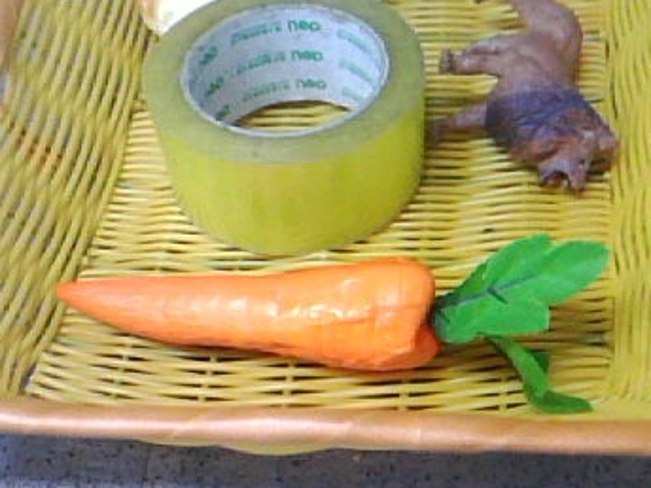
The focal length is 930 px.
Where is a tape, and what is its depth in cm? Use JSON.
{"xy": [263, 190], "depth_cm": 34.4}
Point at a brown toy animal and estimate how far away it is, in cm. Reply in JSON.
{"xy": [536, 114], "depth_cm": 37.5}
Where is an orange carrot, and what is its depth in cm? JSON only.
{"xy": [339, 314], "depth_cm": 30.9}
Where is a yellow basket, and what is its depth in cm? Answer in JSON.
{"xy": [36, 182], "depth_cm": 37.0}
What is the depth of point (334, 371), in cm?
33.6
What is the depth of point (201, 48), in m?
0.378
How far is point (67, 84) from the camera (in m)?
0.402
